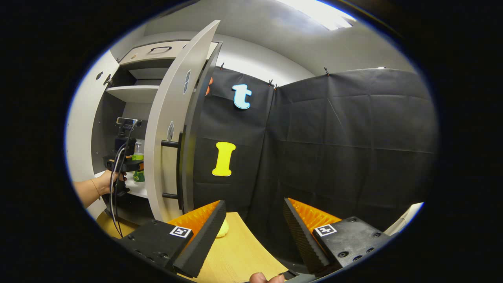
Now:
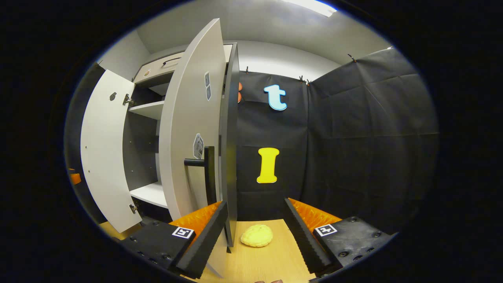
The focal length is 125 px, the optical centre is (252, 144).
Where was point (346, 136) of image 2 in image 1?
[300, 140]
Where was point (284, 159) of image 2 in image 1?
[239, 155]
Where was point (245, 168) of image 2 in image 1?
[201, 159]
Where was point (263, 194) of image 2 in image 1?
[217, 187]
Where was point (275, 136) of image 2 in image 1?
[234, 132]
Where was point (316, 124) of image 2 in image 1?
[274, 125]
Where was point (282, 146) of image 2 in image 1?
[239, 143]
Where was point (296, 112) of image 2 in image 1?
[257, 113]
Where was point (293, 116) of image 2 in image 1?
[254, 115]
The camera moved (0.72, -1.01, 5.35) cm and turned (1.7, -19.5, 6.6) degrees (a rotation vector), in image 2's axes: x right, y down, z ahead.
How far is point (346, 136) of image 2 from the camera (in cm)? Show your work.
Match in image 1: (300, 140)
Lens distortion: too large to triangulate
Estimated depth: about 65.8 cm
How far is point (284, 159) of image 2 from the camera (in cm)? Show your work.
Match in image 1: (239, 155)
Lens distortion: small
Corrected for the turn = (239, 155) rotated by (-1.7, 19.5, -6.6) degrees = (284, 158)
Disparity in y = 158 - 159 = -1 px, too small to triangulate
Estimated depth: about 100.1 cm
